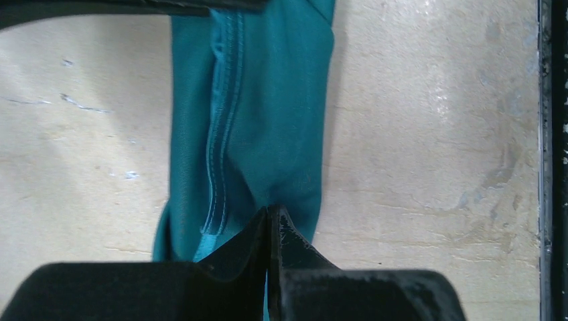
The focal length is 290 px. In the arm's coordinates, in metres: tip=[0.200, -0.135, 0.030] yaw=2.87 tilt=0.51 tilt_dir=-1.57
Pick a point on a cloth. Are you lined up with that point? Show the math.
Cloth: pixel (253, 56)
Going straight down, the gripper lands at: (277, 202)
Offset right in the image ≈ -0.010 m
Offset up in the image ≈ 0.075 m
Image right, in the arm's axes = (cos(yaw), sin(yaw)) = (cos(2.87), sin(2.87)) = (-0.963, 0.268)
Image up, in the arm's axes = (-sin(yaw), cos(yaw)) = (-0.268, -0.963)
Move = offset right × image right + offset up × image up = -0.010 × (-0.963, 0.268) + 0.075 × (-0.268, -0.963) = (-0.010, -0.075) m
New position = tip + move = (0.200, -0.135) + (-0.010, -0.075) = (0.190, -0.210) m
Distance to move = √((-0.010)² + (-0.075)²) = 0.076 m
Lined up (within 0.02 m)? 0.076 ≥ 0.02, so no
